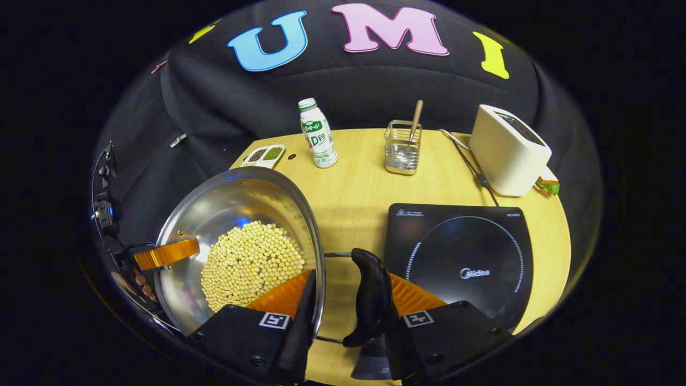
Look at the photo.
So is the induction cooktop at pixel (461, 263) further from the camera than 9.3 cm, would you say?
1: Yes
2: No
1
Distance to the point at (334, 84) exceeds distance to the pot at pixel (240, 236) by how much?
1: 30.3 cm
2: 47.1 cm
1
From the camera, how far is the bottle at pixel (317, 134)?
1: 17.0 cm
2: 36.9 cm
2
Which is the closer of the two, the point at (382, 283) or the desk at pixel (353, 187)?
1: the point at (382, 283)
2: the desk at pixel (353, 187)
1
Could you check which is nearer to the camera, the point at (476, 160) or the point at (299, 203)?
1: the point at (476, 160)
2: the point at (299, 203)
2
